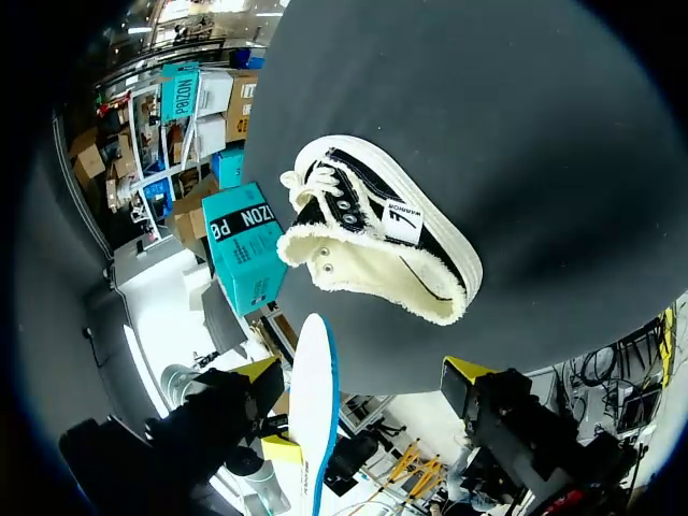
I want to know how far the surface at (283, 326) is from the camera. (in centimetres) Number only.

137.3

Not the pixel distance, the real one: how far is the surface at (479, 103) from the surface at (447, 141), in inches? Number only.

1.9

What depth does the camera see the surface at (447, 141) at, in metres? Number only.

0.165

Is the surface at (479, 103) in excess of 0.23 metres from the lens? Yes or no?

no

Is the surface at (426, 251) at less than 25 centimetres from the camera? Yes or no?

yes

